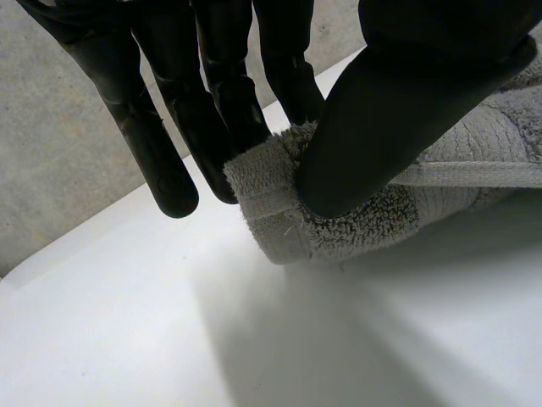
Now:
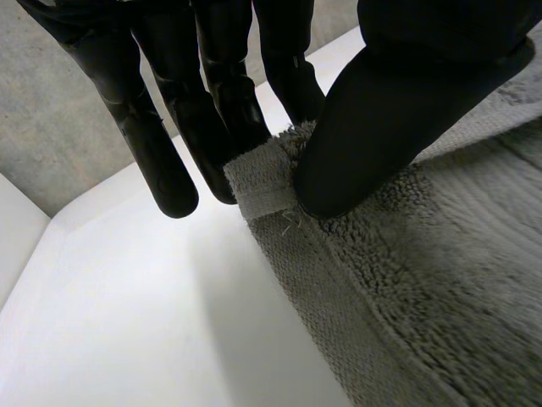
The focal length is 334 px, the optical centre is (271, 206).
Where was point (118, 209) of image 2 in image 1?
[61, 266]
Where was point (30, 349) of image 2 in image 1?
out of view
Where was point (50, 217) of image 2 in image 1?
[2, 277]
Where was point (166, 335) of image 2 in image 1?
[69, 374]
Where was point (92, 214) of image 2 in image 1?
[39, 272]
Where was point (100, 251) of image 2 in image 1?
[37, 307]
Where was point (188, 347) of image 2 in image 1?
[82, 382]
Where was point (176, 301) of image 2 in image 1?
[84, 345]
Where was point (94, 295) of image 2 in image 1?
[22, 347]
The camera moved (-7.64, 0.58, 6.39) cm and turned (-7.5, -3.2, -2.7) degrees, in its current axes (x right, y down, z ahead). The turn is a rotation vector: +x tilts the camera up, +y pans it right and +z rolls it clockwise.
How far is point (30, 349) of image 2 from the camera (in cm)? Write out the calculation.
Match in image 1: out of view, so can't triangulate
Depth by eye ≈ 26.7 cm
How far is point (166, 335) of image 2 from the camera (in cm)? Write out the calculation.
Match in image 1: (69, 374)
Lens distortion: small
Corrected for the turn = (69, 374) rotated by (7.5, 3.2, 2.7) degrees = (97, 310)
Shift in x = 97 - 166 = -69 px
Pixels from centre = 97 - 271 = -174 px
Depth = (focal length * move right - pixels from centre * move ahead) / shift = (334 * (-7.64) - (-174) * 6.39) / (-69) = (-2551.76 - (-1111.86)) / (-69) = -1439.9 / (-69) = 20.9 cm
